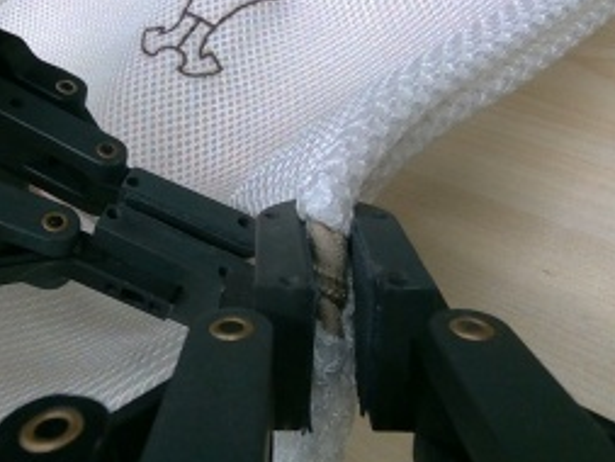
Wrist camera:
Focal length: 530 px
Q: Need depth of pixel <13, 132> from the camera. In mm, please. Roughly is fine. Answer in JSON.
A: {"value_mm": 119}
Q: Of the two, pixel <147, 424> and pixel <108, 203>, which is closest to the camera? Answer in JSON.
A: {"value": "pixel <147, 424>"}
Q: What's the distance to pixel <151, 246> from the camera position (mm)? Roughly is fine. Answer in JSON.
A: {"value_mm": 124}
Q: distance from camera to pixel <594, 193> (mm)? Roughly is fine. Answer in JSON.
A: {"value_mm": 186}
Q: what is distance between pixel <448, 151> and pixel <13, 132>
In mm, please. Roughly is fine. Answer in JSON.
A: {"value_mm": 151}
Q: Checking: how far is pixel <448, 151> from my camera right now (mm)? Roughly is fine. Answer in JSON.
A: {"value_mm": 206}
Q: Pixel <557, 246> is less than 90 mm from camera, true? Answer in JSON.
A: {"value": false}
